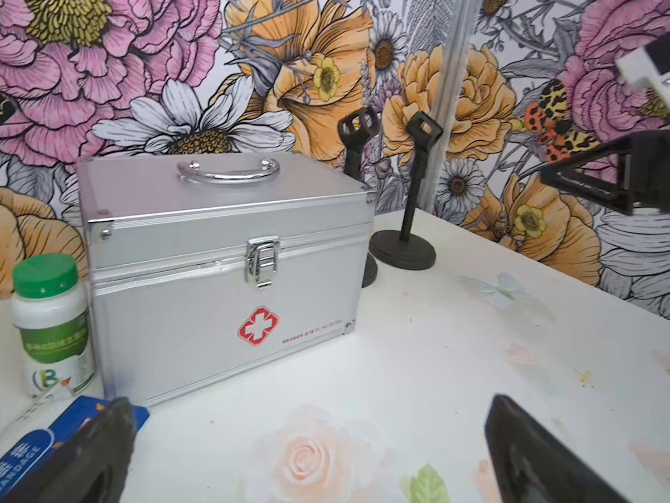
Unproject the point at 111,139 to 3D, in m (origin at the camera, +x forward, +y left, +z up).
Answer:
(0.411, 0.272, 0.128)

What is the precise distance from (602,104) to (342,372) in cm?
63.4

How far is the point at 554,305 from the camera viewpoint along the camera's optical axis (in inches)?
21.98

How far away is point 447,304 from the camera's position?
1.707ft

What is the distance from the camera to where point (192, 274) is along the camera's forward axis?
269 millimetres

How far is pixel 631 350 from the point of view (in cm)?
49.1

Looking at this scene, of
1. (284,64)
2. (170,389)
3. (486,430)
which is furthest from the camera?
(284,64)

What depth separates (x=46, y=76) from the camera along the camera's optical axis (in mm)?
348

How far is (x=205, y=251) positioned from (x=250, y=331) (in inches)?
3.66

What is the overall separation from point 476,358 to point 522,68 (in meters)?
0.580

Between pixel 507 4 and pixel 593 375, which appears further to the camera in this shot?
pixel 507 4

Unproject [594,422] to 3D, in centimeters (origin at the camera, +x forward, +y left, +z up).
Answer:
(37.5, -24.7, -15.1)

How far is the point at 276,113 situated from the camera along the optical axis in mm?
553

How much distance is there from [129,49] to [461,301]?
527 mm

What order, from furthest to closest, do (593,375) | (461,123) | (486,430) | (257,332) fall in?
(461,123) > (593,375) > (257,332) > (486,430)

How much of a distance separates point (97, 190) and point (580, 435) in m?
0.460

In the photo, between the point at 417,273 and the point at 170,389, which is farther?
the point at 417,273

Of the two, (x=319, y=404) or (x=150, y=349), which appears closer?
(x=150, y=349)

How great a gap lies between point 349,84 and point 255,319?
46.9cm

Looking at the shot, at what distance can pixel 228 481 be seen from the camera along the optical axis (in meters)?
0.269

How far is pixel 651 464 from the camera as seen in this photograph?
0.344 m

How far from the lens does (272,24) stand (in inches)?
19.38

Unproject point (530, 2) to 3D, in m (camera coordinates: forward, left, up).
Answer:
(0.677, -0.378, 0.452)
